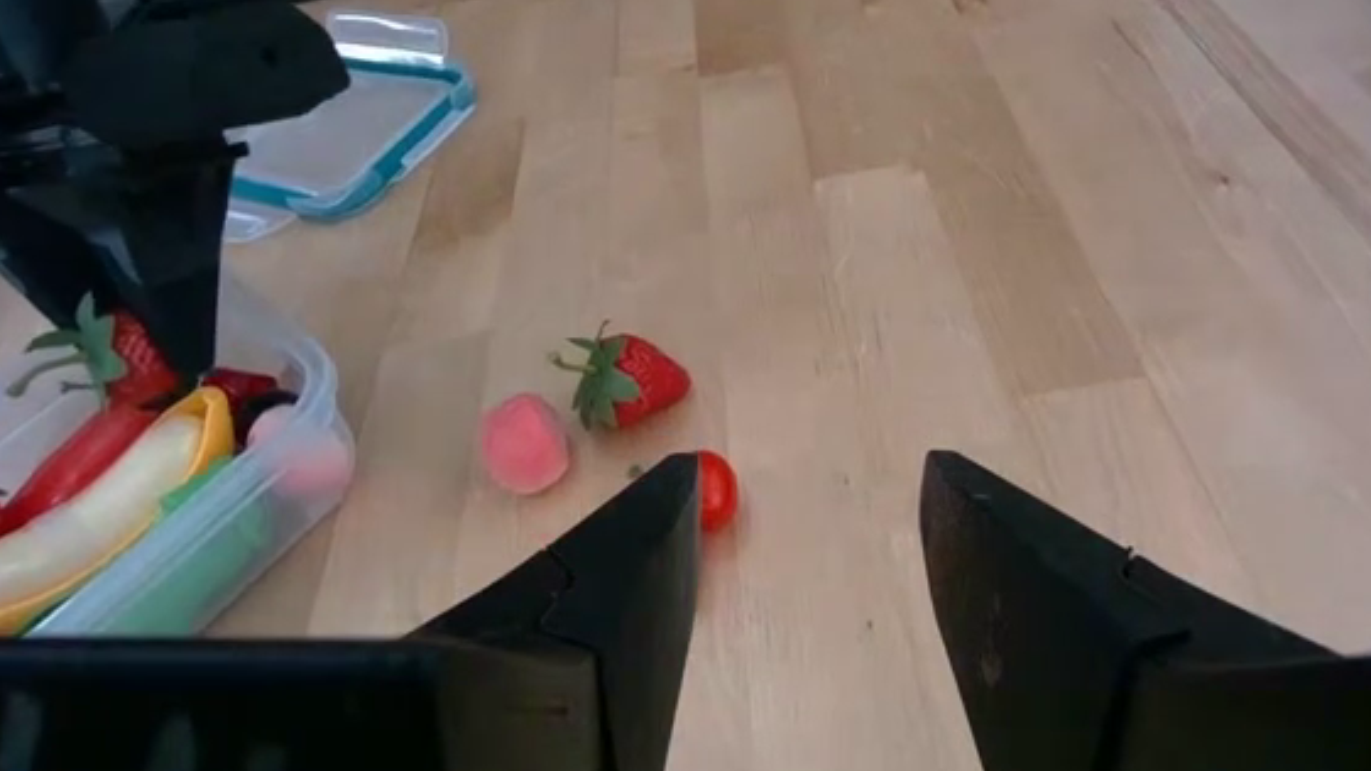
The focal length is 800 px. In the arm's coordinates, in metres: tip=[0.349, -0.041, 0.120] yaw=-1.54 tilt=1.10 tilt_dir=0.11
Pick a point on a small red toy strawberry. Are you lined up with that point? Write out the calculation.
Small red toy strawberry: pixel (635, 383)
Going straight down, the gripper lands at: (864, 762)
Gap right in the picture ≈ -0.064 m
Gap up in the picture ≈ 0.111 m
Picture right, in the arm's axes = (cos(yaw), sin(yaw)) = (cos(-1.54), sin(-1.54)) = (0.031, -1.000)
Picture up, in the arm's axes = (-sin(yaw), cos(yaw)) = (1.000, 0.031)
Move = gap right * picture right + gap up * picture up = -0.064 * (0.031, -1.000) + 0.111 * (1.000, 0.031) = (0.109, 0.067) m
Target = tip + move = (0.349, -0.041) + (0.109, 0.067) = (0.458, 0.026) m
Length of the move = sqrt(0.109^2 + 0.067^2) = 0.128 m
Lined up (within 0.02 m)? 0.128 >= 0.02, so no
